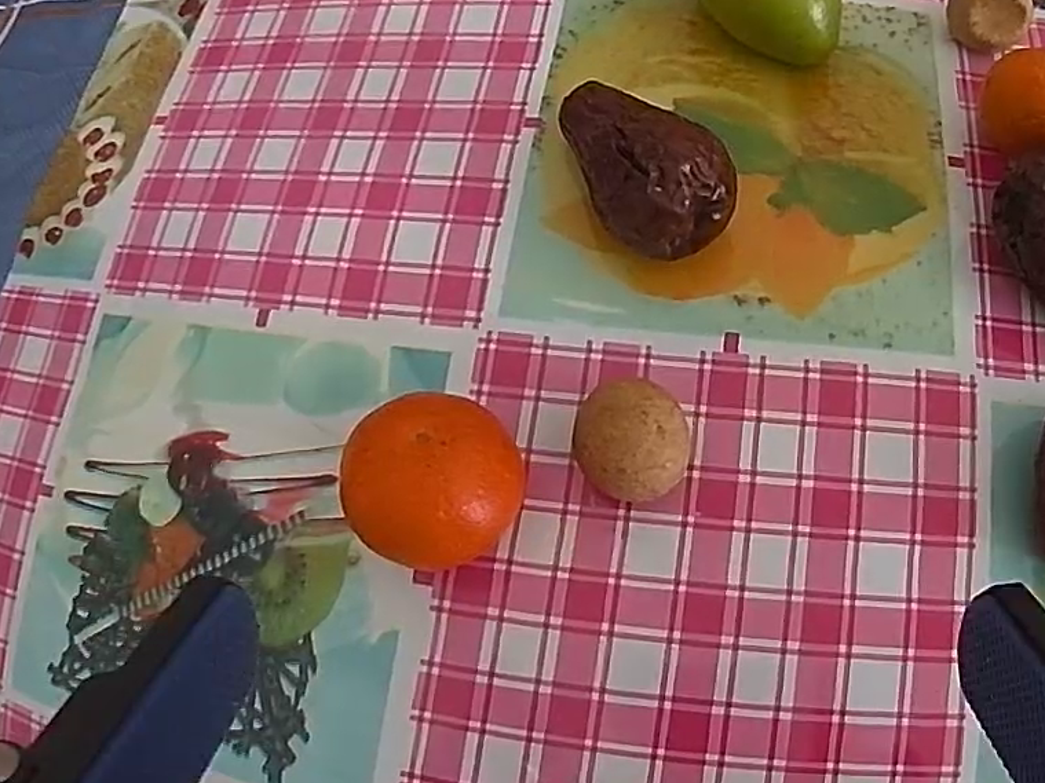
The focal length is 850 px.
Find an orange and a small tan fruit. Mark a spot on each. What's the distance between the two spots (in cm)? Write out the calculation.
Orange: at (430, 463), depth ≈ 16.4 cm
Small tan fruit: at (628, 432), depth ≈ 17.0 cm
Offset in the image plane ≈ 4.0 cm
Depth offset = 17.0 - 16.4 = 0.6 cm
Distance = √(offset in the image plane² + depth offset²) = √(4.0² + 0.6²) = 4.0 cm
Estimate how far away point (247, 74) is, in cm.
24.6
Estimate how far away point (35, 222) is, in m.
0.235
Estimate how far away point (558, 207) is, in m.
0.216
